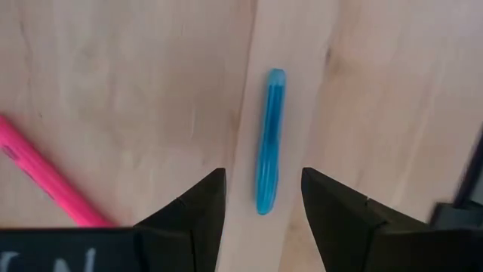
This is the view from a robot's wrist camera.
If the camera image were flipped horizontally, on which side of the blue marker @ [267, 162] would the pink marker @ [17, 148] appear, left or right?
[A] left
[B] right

B

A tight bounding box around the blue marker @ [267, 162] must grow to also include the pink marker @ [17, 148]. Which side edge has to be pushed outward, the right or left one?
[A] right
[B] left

B

